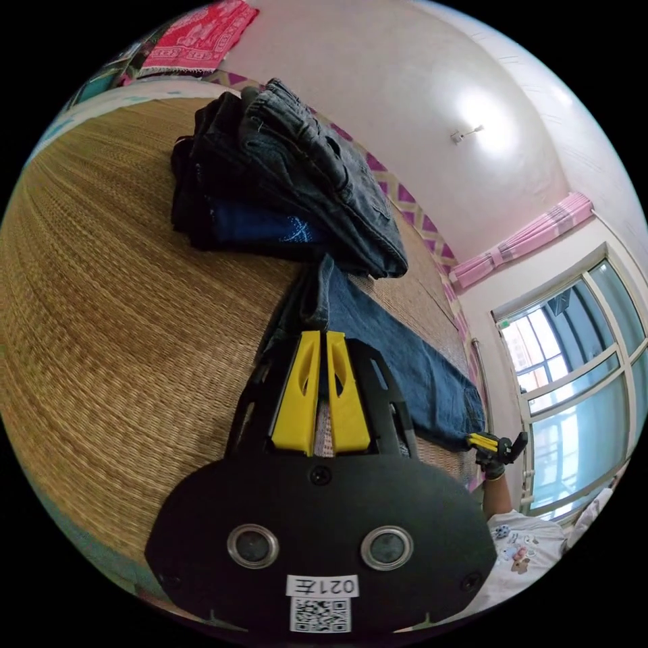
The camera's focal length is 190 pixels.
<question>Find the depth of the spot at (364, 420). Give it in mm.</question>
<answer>69</answer>
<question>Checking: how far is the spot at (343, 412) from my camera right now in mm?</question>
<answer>73</answer>
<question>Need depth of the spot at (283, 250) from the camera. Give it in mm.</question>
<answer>264</answer>
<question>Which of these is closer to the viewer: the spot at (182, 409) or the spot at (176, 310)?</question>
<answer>spot at (182, 409)</answer>
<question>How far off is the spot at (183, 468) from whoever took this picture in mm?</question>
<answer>109</answer>
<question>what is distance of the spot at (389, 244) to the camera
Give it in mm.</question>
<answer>332</answer>
